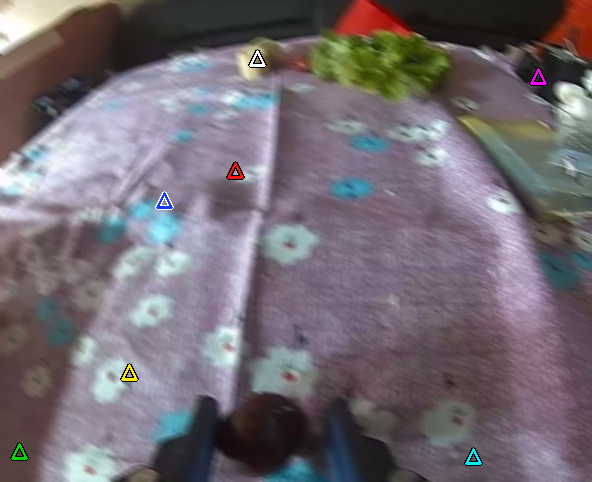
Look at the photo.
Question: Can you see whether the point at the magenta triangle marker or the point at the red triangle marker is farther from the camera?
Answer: point at the magenta triangle marker

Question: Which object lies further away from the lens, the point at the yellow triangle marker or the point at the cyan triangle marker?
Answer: point at the yellow triangle marker

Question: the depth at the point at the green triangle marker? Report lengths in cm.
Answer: 11.2

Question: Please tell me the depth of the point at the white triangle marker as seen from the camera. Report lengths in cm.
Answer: 35.4

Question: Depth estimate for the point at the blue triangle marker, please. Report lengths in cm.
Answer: 22.0

